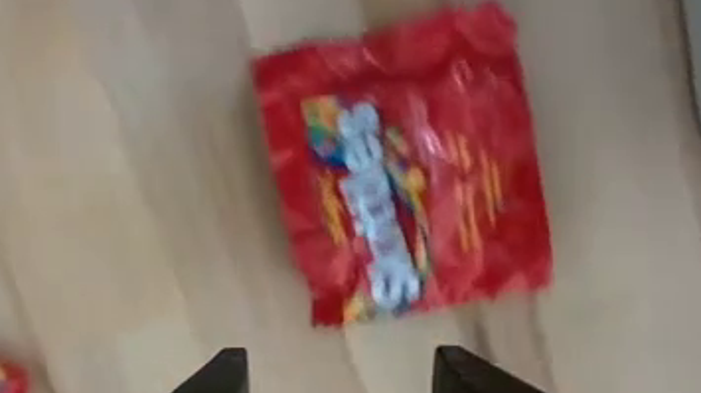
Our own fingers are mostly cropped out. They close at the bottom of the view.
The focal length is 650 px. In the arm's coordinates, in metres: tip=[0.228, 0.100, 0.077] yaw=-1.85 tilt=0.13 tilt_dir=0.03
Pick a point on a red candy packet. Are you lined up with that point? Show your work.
Red candy packet: pixel (393, 107)
Where the gripper would land: (345, 272)
Offset right in the picture ≈ 0.013 m
Offset up in the picture ≈ 0.046 m
Picture right, in the arm's axes = (cos(yaw), sin(yaw)) = (cos(-1.85), sin(-1.85)) = (-0.276, -0.961)
Picture up, in the arm's axes = (-sin(yaw), cos(yaw)) = (0.961, -0.276)
Move = offset right × picture right + offset up × picture up = 0.013 × (-0.276, -0.961) + 0.046 × (0.961, -0.276) = (0.041, -0.025) m
Target = tip + move = (0.228, 0.100) + (0.041, -0.025) = (0.269, 0.075) m
Distance to move = √(0.041² + (-0.025)²) = 0.048 m
Lined up (within 0.02 m)? 0.048 ≥ 0.02, so no
